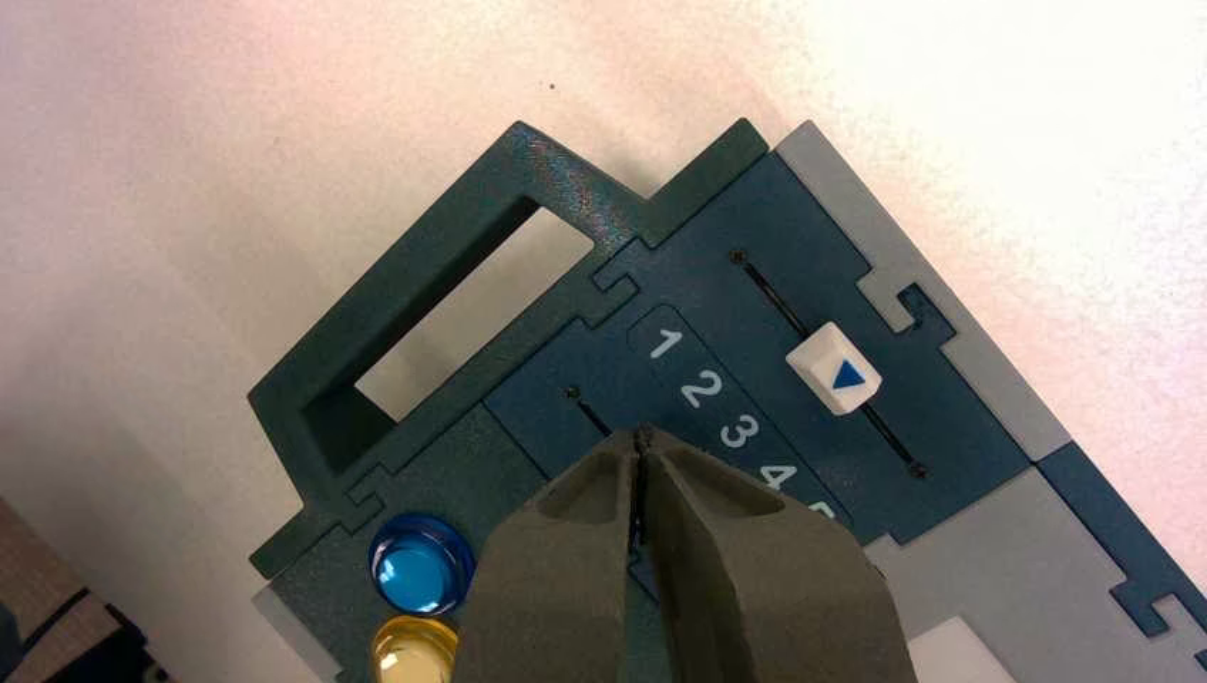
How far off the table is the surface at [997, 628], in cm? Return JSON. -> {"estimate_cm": 8.7}
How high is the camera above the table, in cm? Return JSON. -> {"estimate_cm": 24.2}
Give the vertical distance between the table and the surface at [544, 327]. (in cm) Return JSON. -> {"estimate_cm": 8.8}
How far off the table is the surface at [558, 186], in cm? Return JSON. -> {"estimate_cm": 8.8}
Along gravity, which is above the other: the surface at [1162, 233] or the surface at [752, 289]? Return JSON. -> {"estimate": "surface at [752, 289]"}
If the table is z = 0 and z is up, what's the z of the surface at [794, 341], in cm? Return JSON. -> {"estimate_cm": 8.8}
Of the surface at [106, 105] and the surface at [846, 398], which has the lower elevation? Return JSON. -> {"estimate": "surface at [106, 105]"}
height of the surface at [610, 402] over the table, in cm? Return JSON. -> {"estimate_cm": 8.8}
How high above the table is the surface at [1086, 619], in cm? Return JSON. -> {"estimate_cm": 8.8}
